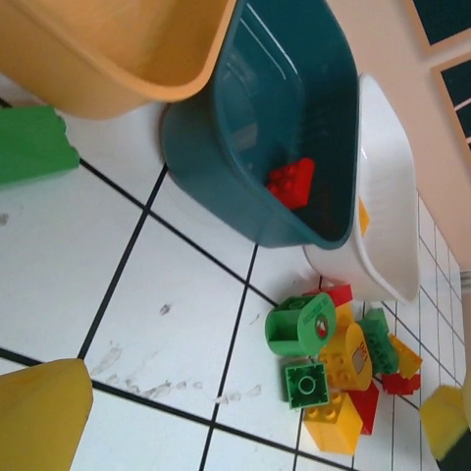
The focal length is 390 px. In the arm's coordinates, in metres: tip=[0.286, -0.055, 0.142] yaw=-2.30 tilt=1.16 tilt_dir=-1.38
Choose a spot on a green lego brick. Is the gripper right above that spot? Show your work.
Green lego brick: at (12, 144)
Going straight down, the gripper lands at: (27, 379)
Error right in the image ≈ -0.034 m
Error up in the image ≈ 0.095 m
Image right, in the arm's axes = (cos(yaw), sin(yaw)) = (cos(-2.30), sin(-2.30)) = (-0.666, -0.746)
Image up, in the arm's axes = (-sin(yaw), cos(yaw)) = (0.746, -0.666)
Move = error right · image right + error up · image up = -0.034 · (-0.666, -0.746) + 0.095 · (0.746, -0.666) = (0.094, -0.038) m
New position = tip + move = (0.286, -0.055) + (0.094, -0.038) = (0.380, -0.093) m
Length of the move = √(0.094² + (-0.038)²) = 0.101 m
Lined up (within 0.02 m)? 0.101 ≥ 0.02, so no
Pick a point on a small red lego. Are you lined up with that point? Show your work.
Small red lego: at (290, 181)
Going straight down, the gripper lands at: (27, 379)
Error right in the image ≈ 0.158 m
Error up in the image ≈ 0.156 m
Image right, in the arm's axes = (cos(yaw), sin(yaw)) = (cos(-2.30), sin(-2.30)) = (-0.666, -0.746)
Image up, in the arm's axes = (-sin(yaw), cos(yaw)) = (0.746, -0.666)
Move = error right · image right + error up · image up = 0.158 · (-0.666, -0.746) + 0.156 · (0.746, -0.666) = (0.011, -0.222) m
New position = tip + move = (0.286, -0.055) + (0.011, -0.222) = (0.297, -0.277) m
Length of the move = √(0.011² + (-0.222)²) = 0.222 m
Lined up (within 0.02 m)? 0.222 ≥ 0.02, so no
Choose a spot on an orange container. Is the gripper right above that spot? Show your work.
Orange container: at (97, 58)
Going straight down, the gripper lands at: (27, 379)
Error right in the image ≈ -0.028 m (measured parallel to the ground, though from here the point appears right of the landing spot)
Error up in the image ≈ 0.117 m
Image right, in the arm's axes = (cos(yaw), sin(yaw)) = (cos(-2.30), sin(-2.30)) = (-0.666, -0.746)
Image up, in the arm's axes = (-sin(yaw), cos(yaw)) = (0.746, -0.666)
Move = error right · image right + error up · image up = -0.028 · (-0.666, -0.746) + 0.117 · (0.746, -0.666) = (0.106, -0.057) m
New position = tip + move = (0.286, -0.055) + (0.106, -0.057) = (0.392, -0.112) m
Length of the move = √(0.106² + (-0.057)²) = 0.120 m
Lined up (within 0.02 m)? 0.120 ≥ 0.02, so no
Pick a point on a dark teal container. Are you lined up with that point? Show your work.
Dark teal container: at (278, 102)
Going straight down, the gripper lands at: (27, 379)
Error right in the image ≈ 0.173 m
Error up in the image ≈ 0.258 m
Image right, in the arm's axes = (cos(yaw), sin(yaw)) = (cos(-2.30), sin(-2.30)) = (-0.666, -0.746)
Image up, in the arm's axes = (-sin(yaw), cos(yaw)) = (0.746, -0.666)
Move = error right · image right + error up · image up = 0.173 · (-0.666, -0.746) + 0.258 · (0.746, -0.666) = (0.077, -0.301) m
New position = tip + move = (0.286, -0.055) + (0.077, -0.301) = (0.363, -0.356) m
Length of the move = √(0.077² + (-0.301)²) = 0.311 m
Lined up (within 0.02 m)? 0.311 ≥ 0.02, so no
